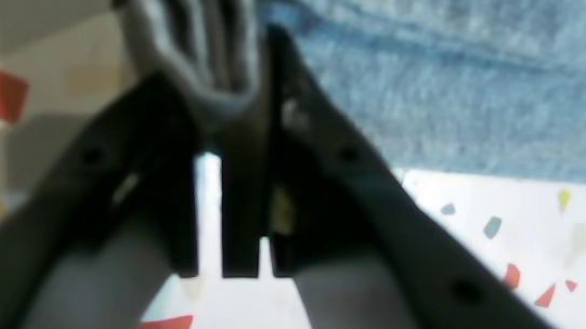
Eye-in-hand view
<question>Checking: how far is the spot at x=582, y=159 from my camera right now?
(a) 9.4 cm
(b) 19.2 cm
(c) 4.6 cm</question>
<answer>(b)</answer>
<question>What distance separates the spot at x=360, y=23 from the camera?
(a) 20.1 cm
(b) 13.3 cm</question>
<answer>(b)</answer>
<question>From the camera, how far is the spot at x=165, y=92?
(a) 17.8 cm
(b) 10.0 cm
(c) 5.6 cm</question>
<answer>(b)</answer>
